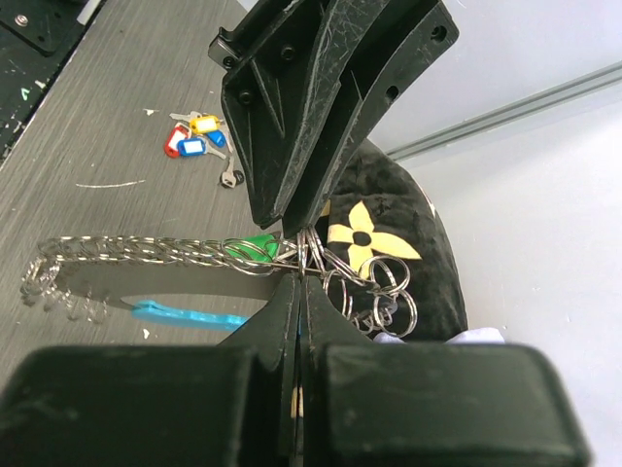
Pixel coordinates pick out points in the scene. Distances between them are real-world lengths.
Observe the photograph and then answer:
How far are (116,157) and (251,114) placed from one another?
328mm

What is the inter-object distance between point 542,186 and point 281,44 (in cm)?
77.2

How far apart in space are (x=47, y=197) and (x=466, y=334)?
52.4cm

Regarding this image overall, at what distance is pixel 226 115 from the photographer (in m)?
0.184

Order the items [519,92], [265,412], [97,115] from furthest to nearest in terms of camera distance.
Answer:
[519,92] > [97,115] > [265,412]

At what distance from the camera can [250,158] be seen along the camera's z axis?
6.89 inches

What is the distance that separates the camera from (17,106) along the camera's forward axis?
37.9 cm

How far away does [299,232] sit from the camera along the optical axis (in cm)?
16.3

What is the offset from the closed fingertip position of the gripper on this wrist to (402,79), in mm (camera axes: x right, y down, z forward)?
(47, -90, 25)

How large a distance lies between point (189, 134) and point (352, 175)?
0.259m

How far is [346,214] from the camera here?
588mm

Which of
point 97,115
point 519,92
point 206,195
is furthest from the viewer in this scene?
point 519,92

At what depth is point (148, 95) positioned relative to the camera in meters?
0.497

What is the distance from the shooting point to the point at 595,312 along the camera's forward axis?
24.47 inches

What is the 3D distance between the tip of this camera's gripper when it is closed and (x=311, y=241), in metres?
0.018

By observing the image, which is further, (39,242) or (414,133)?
(414,133)

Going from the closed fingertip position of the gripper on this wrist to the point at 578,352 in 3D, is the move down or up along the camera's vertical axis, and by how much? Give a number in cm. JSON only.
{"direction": "down", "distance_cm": 16.8}

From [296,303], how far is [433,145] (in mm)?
967

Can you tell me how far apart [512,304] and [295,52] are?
2.271 feet

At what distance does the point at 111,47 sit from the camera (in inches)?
18.52

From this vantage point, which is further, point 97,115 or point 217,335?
point 217,335

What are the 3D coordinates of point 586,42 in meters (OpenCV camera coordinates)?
(0.530, -0.369, 0.714)

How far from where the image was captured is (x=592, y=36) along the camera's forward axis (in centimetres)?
70.4

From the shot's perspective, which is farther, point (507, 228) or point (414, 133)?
point (414, 133)

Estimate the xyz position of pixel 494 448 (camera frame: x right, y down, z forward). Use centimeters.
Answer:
(1.5, 1.6, 2.9)

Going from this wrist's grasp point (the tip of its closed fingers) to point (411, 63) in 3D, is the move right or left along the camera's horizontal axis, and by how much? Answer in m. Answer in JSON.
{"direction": "right", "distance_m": 0.050}

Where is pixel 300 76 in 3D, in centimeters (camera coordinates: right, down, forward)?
(-0.2, -7.1, 16.8)
